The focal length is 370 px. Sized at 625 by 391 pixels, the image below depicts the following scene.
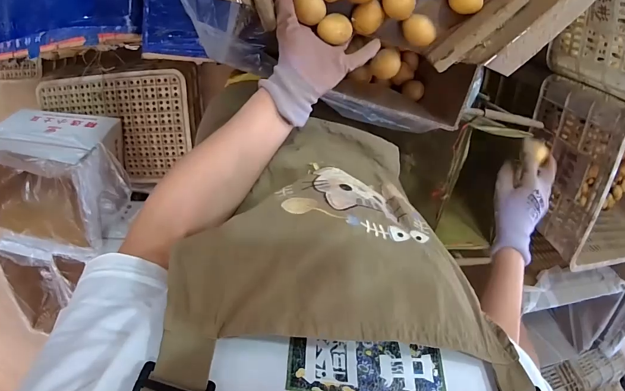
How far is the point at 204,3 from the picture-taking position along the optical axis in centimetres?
46.7

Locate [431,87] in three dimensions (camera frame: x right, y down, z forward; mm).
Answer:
(236, -205, 671)

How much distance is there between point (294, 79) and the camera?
37.8cm

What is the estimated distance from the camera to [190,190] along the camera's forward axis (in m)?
0.320

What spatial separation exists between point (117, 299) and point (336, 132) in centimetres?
35.8

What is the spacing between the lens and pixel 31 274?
36.32 inches

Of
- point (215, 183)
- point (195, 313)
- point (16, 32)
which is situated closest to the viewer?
point (195, 313)

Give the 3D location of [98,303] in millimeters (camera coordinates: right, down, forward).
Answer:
(-142, 78, 212)

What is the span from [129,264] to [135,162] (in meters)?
0.939

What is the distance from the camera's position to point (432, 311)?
0.217m

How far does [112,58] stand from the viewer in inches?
37.74

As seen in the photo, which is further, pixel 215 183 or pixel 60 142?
pixel 60 142

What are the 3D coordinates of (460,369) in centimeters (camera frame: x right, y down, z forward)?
(9.7, 11.7, 20.9)

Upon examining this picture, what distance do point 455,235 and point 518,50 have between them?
550mm

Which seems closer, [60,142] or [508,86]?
[60,142]

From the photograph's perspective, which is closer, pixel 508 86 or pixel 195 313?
pixel 195 313

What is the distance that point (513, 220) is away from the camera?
1.438 ft

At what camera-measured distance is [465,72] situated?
1.833 feet

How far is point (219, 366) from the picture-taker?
0.188 m

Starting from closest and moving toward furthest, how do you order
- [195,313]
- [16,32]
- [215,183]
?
1. [195,313]
2. [215,183]
3. [16,32]

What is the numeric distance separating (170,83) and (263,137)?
2.407ft

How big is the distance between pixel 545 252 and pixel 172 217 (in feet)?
3.129

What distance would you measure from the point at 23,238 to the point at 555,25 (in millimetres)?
1260
